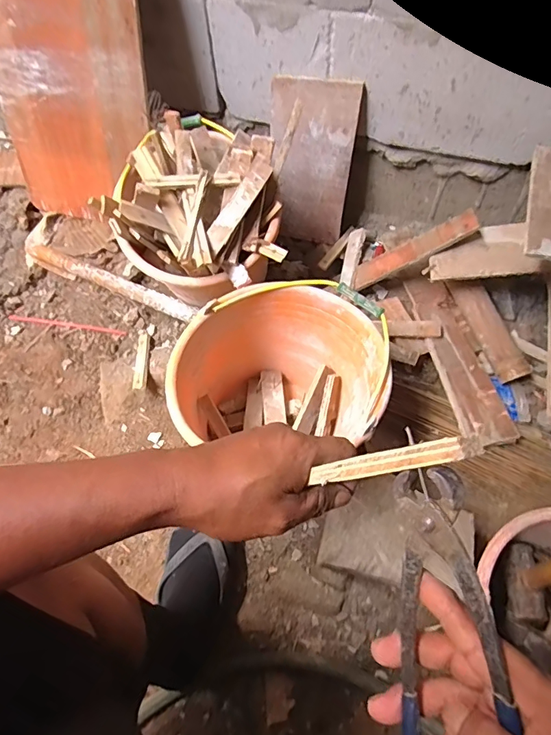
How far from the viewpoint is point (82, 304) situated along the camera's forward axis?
96.0 centimetres

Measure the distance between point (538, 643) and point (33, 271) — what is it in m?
1.160

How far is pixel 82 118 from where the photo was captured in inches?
33.36

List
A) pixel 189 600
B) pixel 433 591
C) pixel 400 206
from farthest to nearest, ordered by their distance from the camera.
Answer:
pixel 400 206 → pixel 189 600 → pixel 433 591

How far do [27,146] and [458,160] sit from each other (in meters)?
0.888

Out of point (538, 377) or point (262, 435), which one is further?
point (538, 377)

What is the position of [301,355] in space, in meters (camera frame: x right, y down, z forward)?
(0.048, -0.022, 0.804)

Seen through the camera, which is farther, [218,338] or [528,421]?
[528,421]

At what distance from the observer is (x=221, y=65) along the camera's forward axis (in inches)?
32.91

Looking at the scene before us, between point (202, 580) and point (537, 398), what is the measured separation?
2.288 feet

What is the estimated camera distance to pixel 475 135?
81.1 cm

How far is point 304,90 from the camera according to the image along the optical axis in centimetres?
80.3

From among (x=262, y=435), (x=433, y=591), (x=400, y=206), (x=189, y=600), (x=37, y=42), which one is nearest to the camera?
(x=433, y=591)

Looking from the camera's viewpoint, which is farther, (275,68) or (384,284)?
(384,284)

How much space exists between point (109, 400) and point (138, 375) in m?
0.072

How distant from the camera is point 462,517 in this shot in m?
0.661

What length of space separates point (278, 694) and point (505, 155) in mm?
1002

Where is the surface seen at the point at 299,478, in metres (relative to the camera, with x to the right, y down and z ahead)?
(0.015, 0.068, 0.271)

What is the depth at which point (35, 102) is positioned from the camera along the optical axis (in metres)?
0.862

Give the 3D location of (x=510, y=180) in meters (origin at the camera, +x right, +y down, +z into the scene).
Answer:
(0.469, -0.372, 0.878)

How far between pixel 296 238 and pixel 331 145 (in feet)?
0.738

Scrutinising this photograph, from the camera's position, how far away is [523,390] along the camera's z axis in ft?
2.837

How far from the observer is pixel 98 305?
95.6cm
